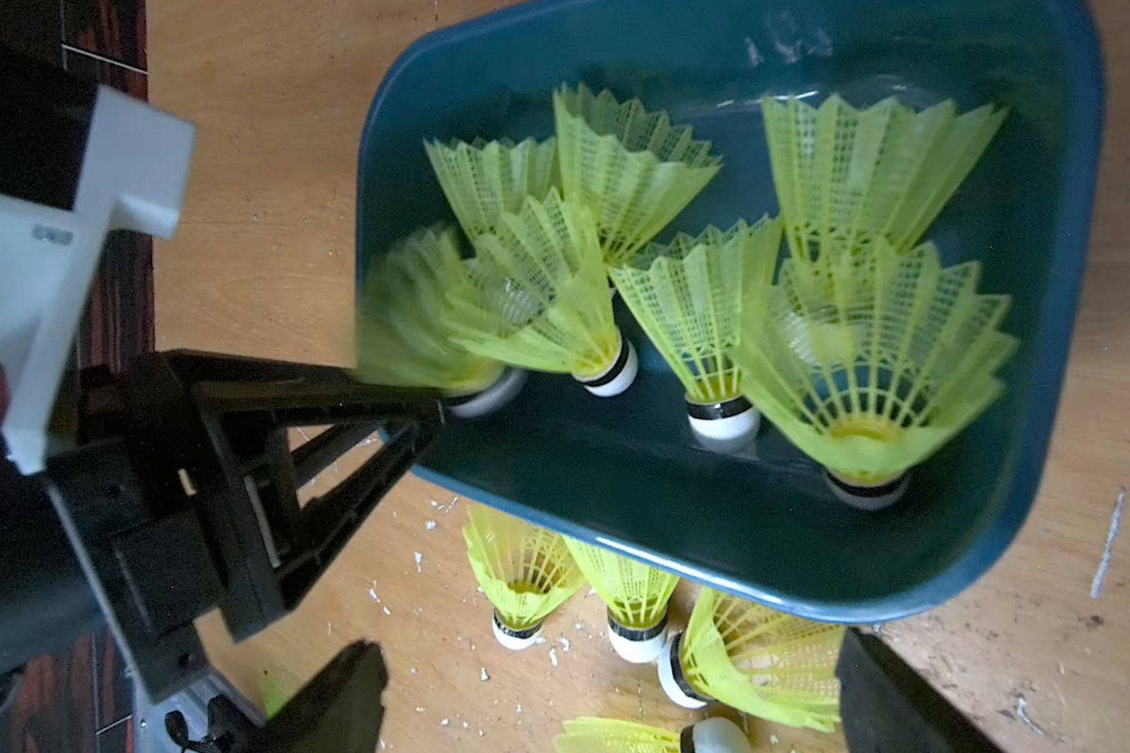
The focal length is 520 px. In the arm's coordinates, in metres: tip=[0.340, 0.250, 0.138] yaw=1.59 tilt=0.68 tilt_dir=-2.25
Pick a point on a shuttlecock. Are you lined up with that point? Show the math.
Shuttlecock: pixel (633, 164)
Where the gripper would land, going straight down: (747, 520)
Offset right in the image ≈ -0.035 m
Offset up in the image ≈ 0.110 m
Image right, in the arm's axes = (cos(yaw), sin(yaw)) = (cos(1.59), sin(1.59)) = (-0.019, 1.000)
Image up, in the arm's axes = (-sin(yaw), cos(yaw)) = (-1.000, -0.019)
Move = offset right · image right + offset up · image up = -0.035 · (-0.019, 1.000) + 0.110 · (-1.000, -0.019) = (-0.109, -0.037) m
Target = tip + move = (0.340, 0.250) + (-0.109, -0.037) = (0.231, 0.213) m
Distance to move = √((-0.109)² + (-0.037)²) = 0.115 m
Lined up (within 0.02 m)? 0.115 ≥ 0.02, so no
